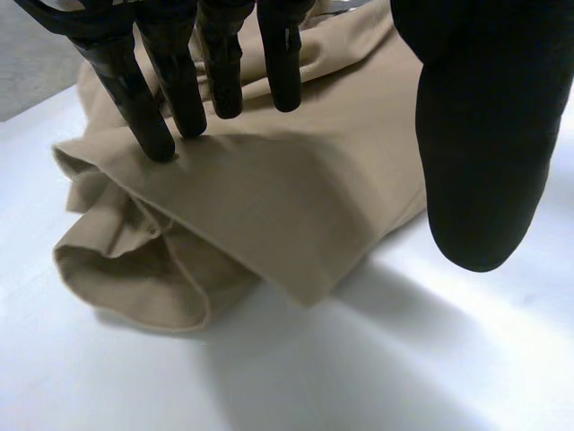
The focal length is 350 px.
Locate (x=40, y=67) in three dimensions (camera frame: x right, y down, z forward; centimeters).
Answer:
(-43.4, -26.5, 61.2)

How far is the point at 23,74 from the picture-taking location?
0.601 meters

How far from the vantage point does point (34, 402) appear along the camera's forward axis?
17.3 cm

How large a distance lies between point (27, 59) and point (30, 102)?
71mm

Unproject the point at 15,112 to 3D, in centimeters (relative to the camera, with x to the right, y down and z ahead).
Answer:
(-47.8, -18.6, 61.3)

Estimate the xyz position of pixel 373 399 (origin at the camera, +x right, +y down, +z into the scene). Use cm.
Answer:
(3.7, 7.8, 15.2)

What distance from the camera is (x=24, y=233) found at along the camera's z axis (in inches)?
10.91

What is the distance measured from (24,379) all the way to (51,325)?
3.0 centimetres

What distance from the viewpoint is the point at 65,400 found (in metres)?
0.170

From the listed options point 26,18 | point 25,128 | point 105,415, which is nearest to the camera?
point 105,415

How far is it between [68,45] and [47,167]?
15.52 inches

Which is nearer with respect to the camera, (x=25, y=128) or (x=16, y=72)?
(x=25, y=128)

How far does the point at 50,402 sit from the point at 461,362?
0.196 meters

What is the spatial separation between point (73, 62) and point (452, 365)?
75.6 cm

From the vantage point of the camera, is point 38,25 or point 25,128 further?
point 38,25

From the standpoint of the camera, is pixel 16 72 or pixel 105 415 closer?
pixel 105 415

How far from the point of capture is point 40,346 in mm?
195

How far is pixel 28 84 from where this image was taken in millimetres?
611

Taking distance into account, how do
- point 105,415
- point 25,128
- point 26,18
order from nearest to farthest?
point 105,415 → point 25,128 → point 26,18

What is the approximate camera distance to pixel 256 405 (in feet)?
0.512

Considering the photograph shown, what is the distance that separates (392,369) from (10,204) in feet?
1.155

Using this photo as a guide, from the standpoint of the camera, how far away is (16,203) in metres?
0.318

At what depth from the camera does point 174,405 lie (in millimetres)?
163
